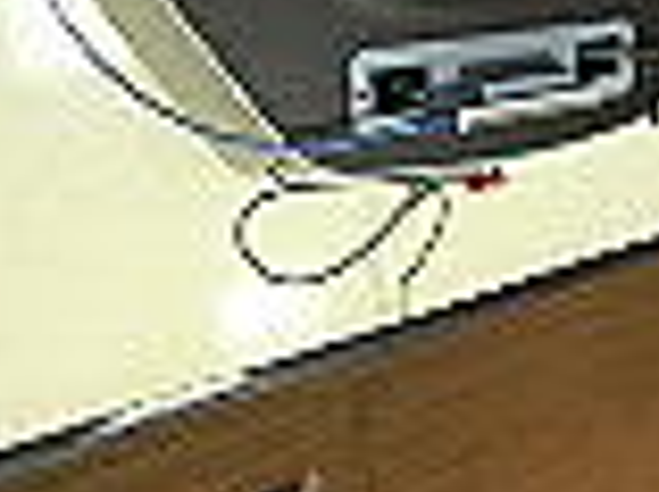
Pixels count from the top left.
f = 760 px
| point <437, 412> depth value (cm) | 110.7 |
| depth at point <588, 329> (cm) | 116.8 |
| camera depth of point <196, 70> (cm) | 44.9 |
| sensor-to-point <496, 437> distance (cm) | 118.7 |
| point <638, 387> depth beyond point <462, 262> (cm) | 28.8 |
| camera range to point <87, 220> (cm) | 79.3 |
